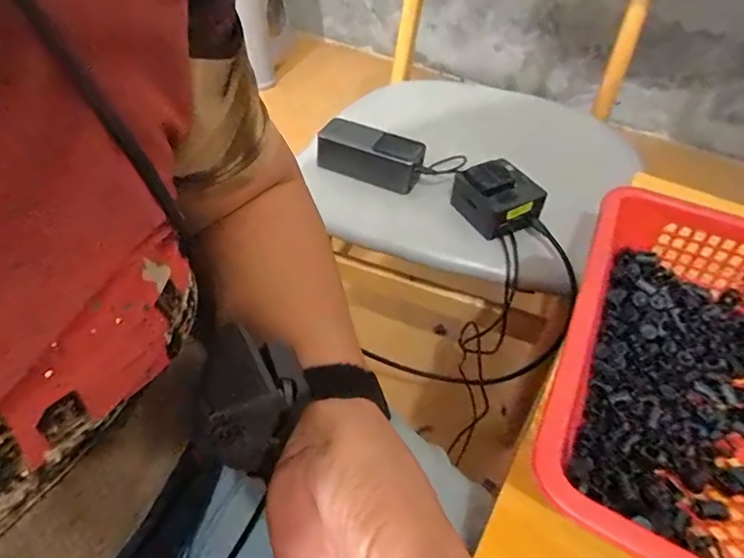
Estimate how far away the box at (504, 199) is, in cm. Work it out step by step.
Edges: (465, 169), (527, 227)
Actual size ≈ 9.6 cm
Apparent size = √((527 − 465)² + (227 − 169)²) = 85 px
Focal length ≈ 490 px
Distance from the camera = focal length × actual size / apparent size = 490 × 9.6 / 85 = 55.3 cm
